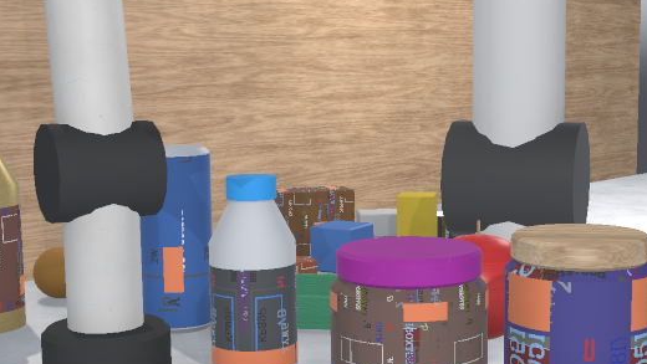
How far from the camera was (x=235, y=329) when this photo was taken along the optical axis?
26.50 inches

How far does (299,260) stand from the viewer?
0.970 meters

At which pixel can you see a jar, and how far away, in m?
(580, 321), 0.606 m

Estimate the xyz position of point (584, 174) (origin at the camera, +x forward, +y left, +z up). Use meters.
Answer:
(0.885, -0.203, 0.006)

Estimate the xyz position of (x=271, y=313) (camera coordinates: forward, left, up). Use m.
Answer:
(0.673, 0.030, -0.077)

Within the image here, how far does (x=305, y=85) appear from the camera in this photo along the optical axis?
1.778 meters

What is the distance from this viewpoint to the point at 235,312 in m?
0.672

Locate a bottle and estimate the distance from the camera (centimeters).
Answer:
(253, 292), 66.9 centimeters

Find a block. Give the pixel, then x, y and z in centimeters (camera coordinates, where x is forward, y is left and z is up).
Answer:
(417,214), at (114.7, -9.4, -3.2)

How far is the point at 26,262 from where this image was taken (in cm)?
144.5

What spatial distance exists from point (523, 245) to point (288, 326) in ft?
0.496

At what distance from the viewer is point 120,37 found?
2.303ft

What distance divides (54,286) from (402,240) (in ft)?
1.389

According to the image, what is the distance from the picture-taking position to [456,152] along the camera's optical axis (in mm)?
868

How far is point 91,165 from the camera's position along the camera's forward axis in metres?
0.675

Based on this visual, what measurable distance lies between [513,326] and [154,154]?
0.773 feet
